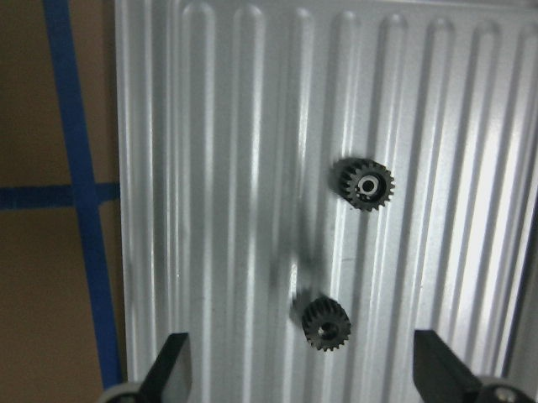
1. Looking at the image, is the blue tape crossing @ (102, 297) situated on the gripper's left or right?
left
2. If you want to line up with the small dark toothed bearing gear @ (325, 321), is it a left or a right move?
right
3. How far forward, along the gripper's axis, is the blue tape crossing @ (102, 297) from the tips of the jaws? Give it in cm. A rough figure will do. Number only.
3
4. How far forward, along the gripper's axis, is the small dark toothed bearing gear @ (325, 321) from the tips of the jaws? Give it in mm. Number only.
22
